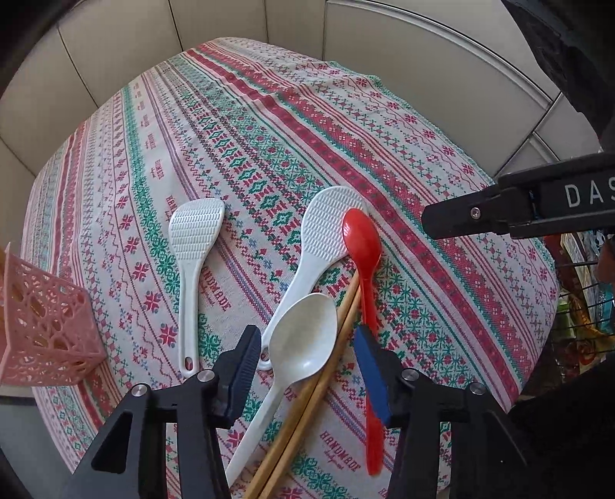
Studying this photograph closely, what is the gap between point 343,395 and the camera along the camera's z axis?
135 millimetres

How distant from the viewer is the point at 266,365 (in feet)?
0.452

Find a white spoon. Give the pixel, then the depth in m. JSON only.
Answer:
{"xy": [303, 334], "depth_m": 0.134}

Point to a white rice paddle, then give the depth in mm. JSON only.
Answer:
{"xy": [192, 249], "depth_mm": 152}

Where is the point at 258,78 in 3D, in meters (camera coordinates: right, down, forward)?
(-0.071, -0.266, 0.245)

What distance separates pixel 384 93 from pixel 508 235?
23.0cm

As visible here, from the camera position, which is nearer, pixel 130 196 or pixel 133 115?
pixel 130 196

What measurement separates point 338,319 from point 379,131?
0.190 meters

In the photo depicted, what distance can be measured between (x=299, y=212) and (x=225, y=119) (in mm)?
146

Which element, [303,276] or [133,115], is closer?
[303,276]

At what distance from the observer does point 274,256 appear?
162 mm

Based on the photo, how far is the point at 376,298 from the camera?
6.11 inches

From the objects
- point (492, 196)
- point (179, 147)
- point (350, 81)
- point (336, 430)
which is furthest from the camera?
point (350, 81)

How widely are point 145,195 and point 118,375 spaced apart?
16.2 centimetres

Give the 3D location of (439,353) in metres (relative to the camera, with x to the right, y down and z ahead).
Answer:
(0.093, 0.060, 0.143)

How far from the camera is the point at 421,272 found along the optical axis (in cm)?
16.1

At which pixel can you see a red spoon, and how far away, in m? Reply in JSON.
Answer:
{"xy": [361, 238], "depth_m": 0.151}

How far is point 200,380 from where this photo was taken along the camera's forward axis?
72 millimetres

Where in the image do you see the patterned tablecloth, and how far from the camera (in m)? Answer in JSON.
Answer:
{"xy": [268, 115], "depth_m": 0.207}

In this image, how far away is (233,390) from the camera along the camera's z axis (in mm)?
72

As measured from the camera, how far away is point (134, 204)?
6.83 inches
